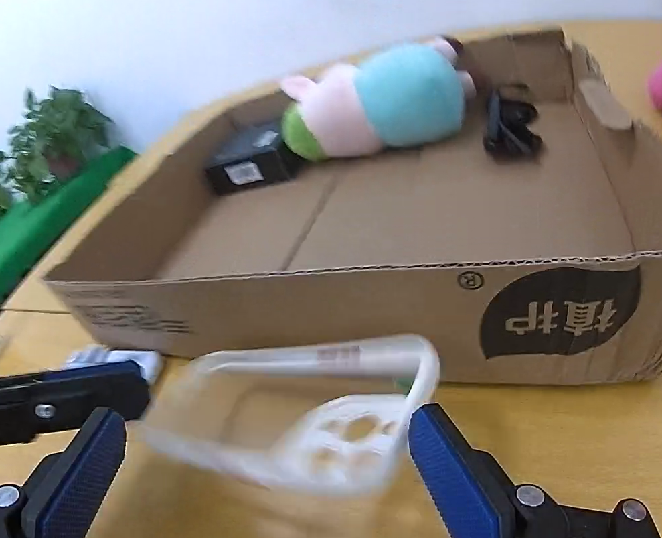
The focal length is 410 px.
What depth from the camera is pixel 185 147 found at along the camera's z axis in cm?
44.1

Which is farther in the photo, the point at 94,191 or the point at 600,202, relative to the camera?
the point at 94,191

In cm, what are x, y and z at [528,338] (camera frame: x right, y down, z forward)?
(8.2, 2.7, 15.3)

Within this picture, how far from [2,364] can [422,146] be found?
1.884 feet

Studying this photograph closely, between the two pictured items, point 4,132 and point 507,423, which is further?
point 4,132

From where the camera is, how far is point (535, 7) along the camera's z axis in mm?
649

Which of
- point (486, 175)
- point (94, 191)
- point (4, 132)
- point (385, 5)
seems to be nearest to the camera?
point (486, 175)

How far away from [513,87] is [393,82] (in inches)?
5.75

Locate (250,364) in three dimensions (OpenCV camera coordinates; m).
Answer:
(-0.045, 0.054, 0.225)

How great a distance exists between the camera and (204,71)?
3.223 feet

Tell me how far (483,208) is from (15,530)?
30.3 cm

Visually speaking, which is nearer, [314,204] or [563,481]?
[563,481]

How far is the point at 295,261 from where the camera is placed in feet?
1.031

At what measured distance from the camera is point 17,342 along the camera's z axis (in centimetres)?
42.9

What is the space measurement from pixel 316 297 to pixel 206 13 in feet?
3.240

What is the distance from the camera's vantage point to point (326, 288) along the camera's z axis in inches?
6.63

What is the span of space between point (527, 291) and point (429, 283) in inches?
1.45

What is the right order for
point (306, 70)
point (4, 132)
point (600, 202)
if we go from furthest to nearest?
point (4, 132) > point (306, 70) > point (600, 202)

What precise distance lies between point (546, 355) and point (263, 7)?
0.957 m

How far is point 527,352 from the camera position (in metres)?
0.160

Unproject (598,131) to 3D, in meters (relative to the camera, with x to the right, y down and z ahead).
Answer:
(0.222, -0.113, 0.271)

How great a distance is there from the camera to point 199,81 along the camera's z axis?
3.302ft

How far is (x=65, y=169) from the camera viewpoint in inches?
44.75
